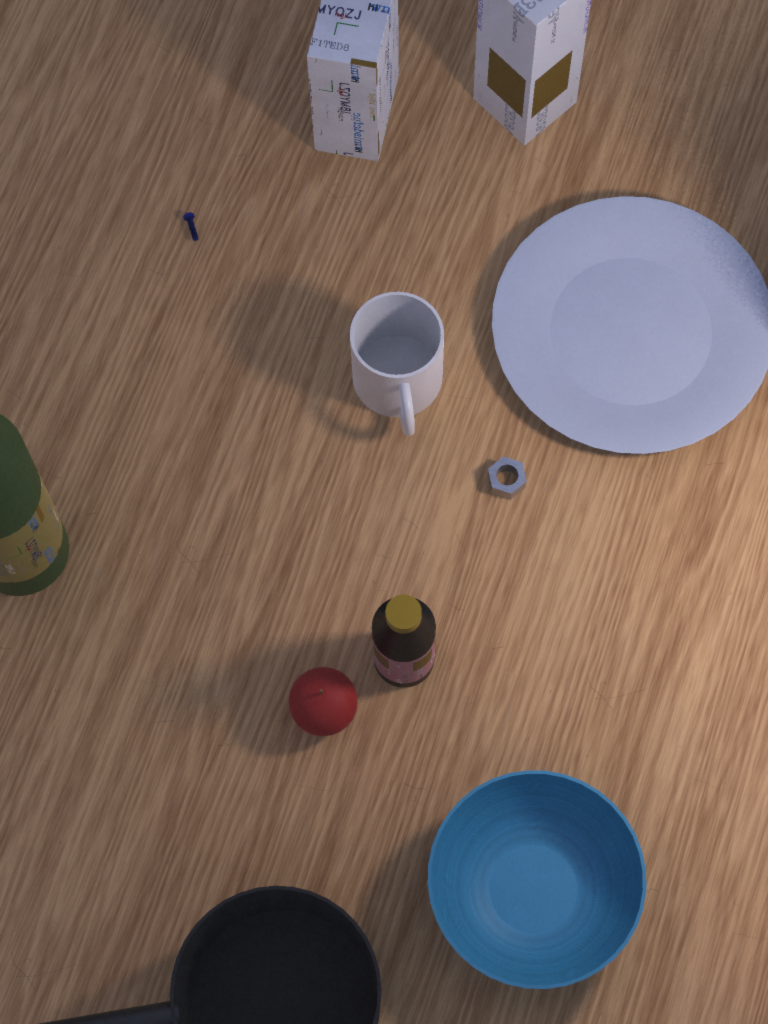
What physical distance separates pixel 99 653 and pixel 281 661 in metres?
0.163

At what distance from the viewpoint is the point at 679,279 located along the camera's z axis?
6.542 feet

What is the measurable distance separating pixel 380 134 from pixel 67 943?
0.808 m

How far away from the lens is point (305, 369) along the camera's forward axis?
1.972 meters

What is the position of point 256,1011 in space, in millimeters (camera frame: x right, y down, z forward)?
(-107, 420, 1771)

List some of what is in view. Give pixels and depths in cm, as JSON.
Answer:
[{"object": "box", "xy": [353, 75], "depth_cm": 190.4}, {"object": "bottle", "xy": [403, 641], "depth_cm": 176.1}]

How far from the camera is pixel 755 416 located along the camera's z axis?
195.1cm

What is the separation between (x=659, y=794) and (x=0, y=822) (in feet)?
1.884

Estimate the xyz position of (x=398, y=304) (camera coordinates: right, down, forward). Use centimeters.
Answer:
(1.3, -18.9, 191.4)

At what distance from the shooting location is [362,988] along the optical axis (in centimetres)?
177.6

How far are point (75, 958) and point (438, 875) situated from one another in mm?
318

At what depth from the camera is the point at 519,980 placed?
5.689 ft

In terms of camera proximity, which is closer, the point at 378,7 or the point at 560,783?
the point at 560,783

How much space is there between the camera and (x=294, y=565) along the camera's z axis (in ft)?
6.257

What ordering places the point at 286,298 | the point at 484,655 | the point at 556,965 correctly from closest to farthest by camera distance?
1. the point at 556,965
2. the point at 484,655
3. the point at 286,298

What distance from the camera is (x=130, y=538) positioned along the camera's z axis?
6.292 ft

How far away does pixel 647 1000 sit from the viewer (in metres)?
1.774

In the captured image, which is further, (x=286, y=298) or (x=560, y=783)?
(x=286, y=298)
